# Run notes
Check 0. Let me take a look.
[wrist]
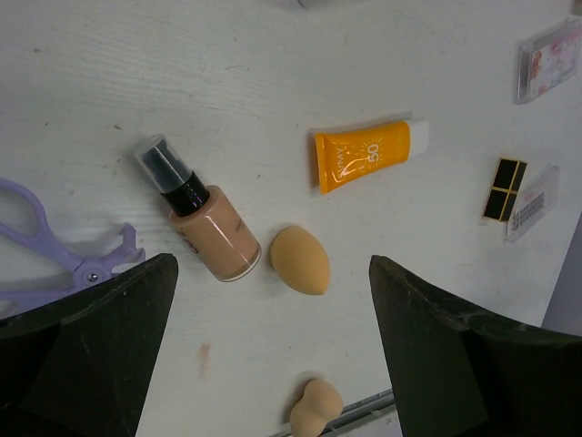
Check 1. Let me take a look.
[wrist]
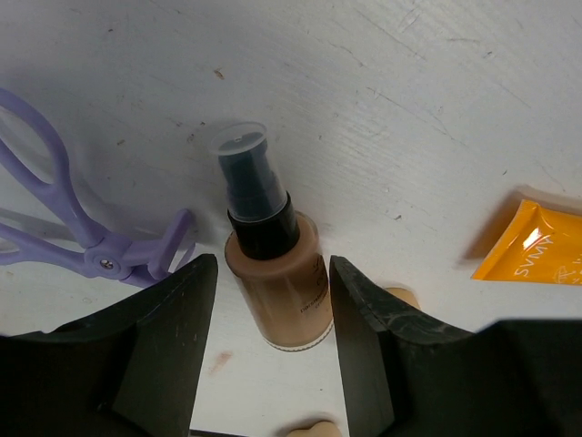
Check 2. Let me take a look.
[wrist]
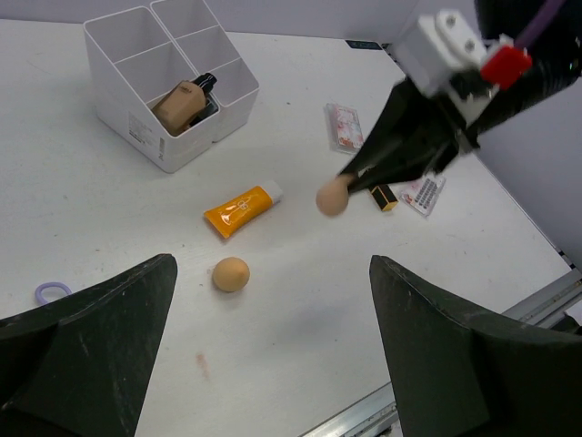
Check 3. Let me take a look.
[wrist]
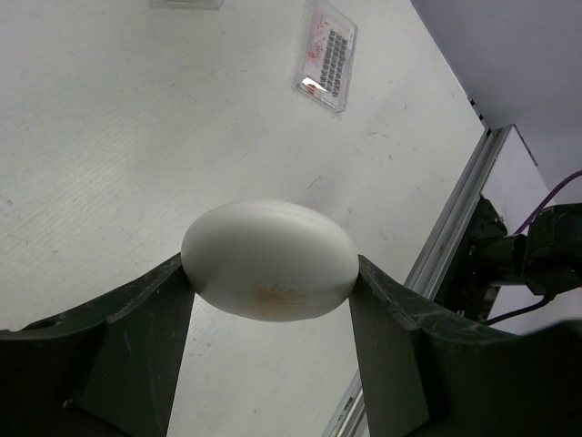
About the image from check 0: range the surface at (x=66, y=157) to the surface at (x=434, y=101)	11.9 inches.
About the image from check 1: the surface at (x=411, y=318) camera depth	3.2 inches.
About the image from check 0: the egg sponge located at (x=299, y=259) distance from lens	10.0 inches.
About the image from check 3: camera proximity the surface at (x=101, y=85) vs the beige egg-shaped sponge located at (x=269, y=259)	The beige egg-shaped sponge located at (x=269, y=259).
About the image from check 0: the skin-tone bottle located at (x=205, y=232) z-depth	8.0 inches.
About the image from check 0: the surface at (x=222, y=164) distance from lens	9.2 inches.
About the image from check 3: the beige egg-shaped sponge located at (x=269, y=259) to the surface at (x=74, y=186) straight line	7.6 inches.
